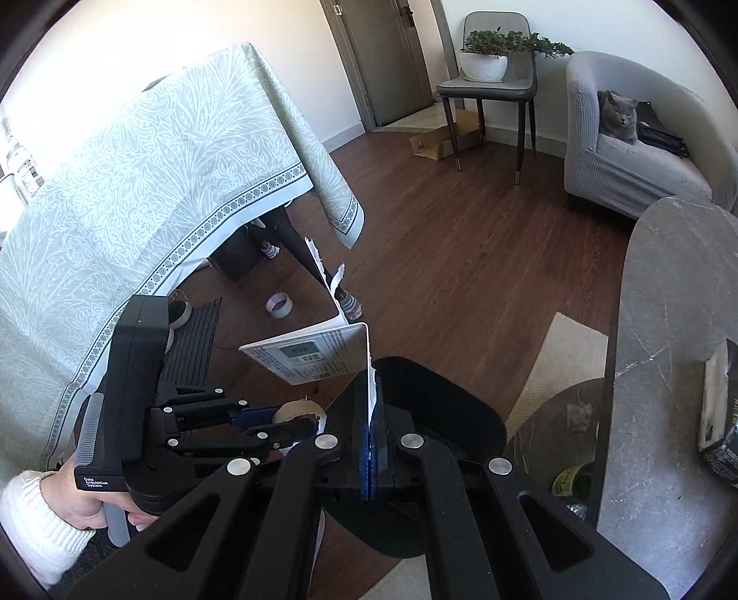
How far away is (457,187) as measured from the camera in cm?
110.2

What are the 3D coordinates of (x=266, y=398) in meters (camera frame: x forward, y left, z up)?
(0.724, 0.282, -0.241)

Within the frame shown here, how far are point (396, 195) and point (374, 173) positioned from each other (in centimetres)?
31.6

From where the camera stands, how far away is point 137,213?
272 millimetres

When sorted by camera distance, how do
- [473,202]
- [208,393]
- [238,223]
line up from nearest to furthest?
[208,393]
[238,223]
[473,202]

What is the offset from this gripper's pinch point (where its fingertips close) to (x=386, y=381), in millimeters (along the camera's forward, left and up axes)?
(288, -26, -69)

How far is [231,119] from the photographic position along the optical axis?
30.3 cm

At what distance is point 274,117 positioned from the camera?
1.083ft

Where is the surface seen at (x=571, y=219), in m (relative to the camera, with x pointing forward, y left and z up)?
(0.823, -0.766, 0.348)

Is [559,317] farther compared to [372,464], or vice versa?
[559,317]

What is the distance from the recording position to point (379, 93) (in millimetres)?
1767

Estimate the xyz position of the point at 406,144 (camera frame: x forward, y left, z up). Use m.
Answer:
(1.555, -0.242, 1.053)

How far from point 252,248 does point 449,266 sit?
765 millimetres

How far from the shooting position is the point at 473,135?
1275 millimetres

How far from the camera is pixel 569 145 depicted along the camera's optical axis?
0.637 m

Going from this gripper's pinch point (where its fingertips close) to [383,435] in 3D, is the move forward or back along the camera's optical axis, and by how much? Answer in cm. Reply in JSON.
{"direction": "back", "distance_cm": 4.6}

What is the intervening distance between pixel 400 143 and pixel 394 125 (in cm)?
49.4

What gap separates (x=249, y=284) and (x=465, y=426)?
953 mm

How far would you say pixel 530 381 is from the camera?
0.559 m

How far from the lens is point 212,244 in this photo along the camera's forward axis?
1.255 feet

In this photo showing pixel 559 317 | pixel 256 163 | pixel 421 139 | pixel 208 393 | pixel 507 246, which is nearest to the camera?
pixel 208 393

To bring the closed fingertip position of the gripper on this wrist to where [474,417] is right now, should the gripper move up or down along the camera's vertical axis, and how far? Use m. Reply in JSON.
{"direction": "down", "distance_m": 0.110}

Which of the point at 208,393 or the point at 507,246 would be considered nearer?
the point at 208,393

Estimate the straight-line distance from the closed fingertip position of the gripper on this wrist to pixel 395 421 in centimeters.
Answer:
3.7

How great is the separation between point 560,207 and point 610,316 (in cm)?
52.2

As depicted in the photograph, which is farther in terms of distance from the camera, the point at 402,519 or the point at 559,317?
the point at 559,317

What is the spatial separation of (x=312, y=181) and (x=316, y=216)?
2.741 feet
